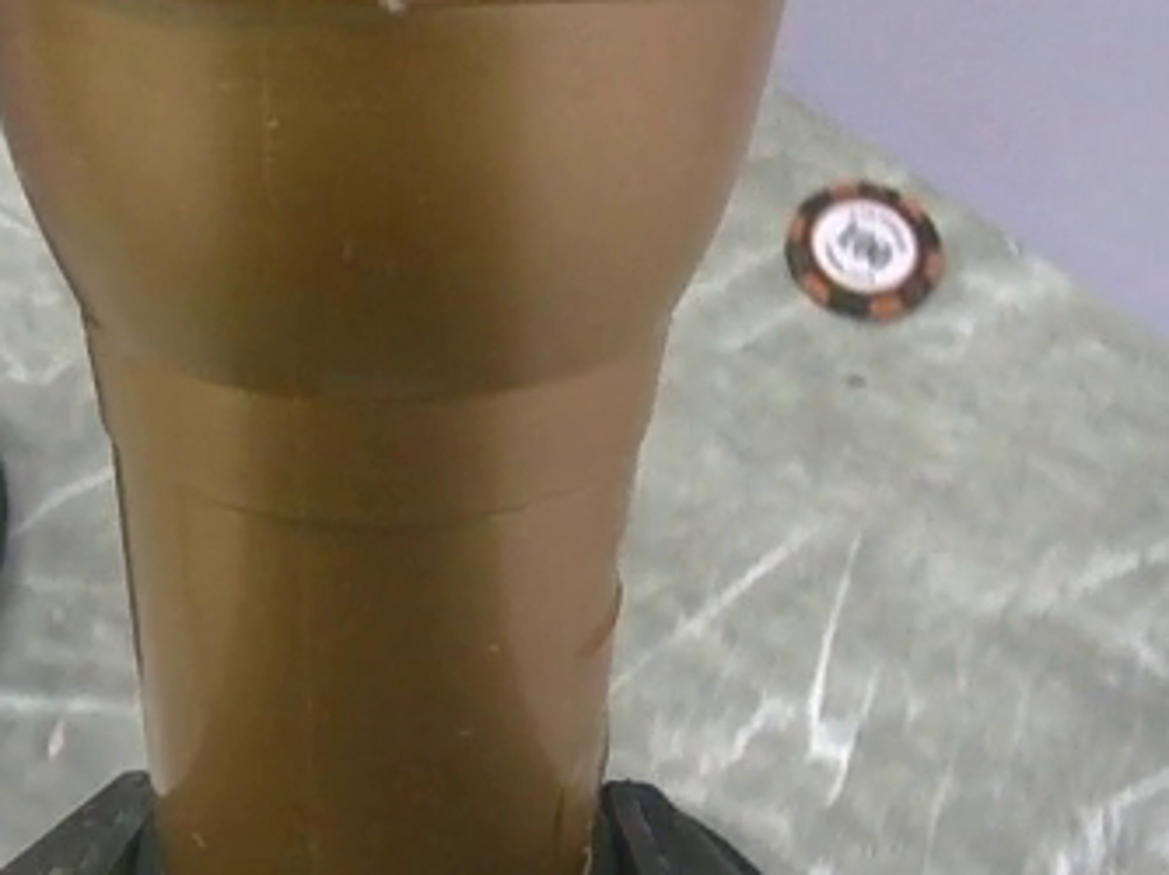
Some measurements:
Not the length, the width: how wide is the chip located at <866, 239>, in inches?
1.6 in or so.
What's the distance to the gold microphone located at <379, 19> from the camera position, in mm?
74 mm.
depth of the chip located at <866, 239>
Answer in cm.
39.2 cm from the camera.
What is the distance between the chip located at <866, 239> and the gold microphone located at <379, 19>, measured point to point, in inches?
Approximately 13.6 in.
